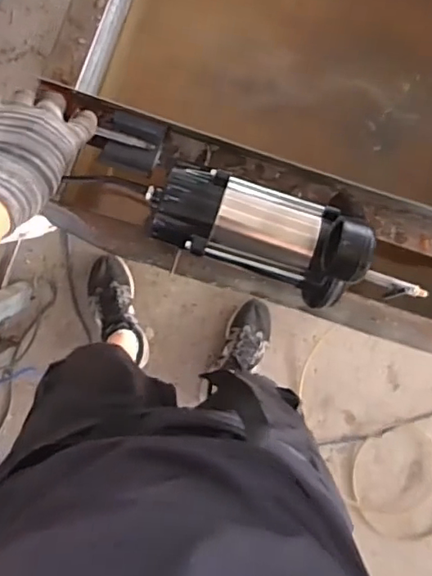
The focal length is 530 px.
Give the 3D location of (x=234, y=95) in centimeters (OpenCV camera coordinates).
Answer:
(3.0, -31.1, 80.2)

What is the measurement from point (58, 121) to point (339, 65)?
1.528ft

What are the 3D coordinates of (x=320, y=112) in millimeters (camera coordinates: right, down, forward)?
(165, -278, 785)

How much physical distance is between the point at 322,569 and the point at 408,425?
3.829 feet

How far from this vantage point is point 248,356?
1.338 meters

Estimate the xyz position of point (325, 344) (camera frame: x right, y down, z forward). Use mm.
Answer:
(285, 130, 1400)

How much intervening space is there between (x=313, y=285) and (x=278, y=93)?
0.409 metres

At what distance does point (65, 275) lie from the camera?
4.660 feet

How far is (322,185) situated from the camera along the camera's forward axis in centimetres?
59.6

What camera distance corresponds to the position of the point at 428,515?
142.3 cm

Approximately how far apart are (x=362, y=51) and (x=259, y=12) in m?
0.174

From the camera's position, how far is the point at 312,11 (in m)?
0.740

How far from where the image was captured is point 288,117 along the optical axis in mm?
799

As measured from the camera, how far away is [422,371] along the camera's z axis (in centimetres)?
148.1

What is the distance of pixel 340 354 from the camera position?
4.605 ft

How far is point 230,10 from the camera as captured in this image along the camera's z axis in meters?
0.761
